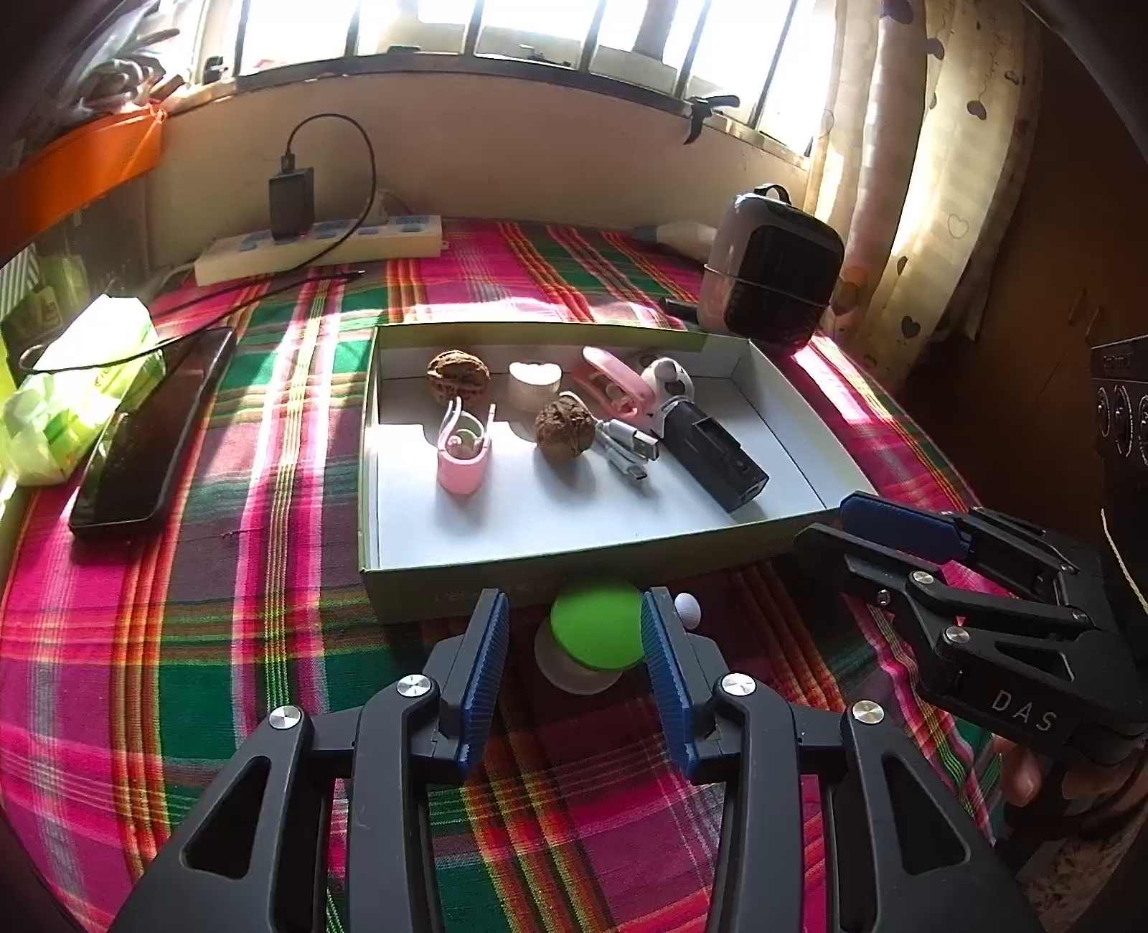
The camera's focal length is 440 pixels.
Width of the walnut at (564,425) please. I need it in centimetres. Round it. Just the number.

3

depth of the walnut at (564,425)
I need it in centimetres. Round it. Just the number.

20

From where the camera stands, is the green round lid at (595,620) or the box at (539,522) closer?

green round lid

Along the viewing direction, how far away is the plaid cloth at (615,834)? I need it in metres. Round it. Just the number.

0.11

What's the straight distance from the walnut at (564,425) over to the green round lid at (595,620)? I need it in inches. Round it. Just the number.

4

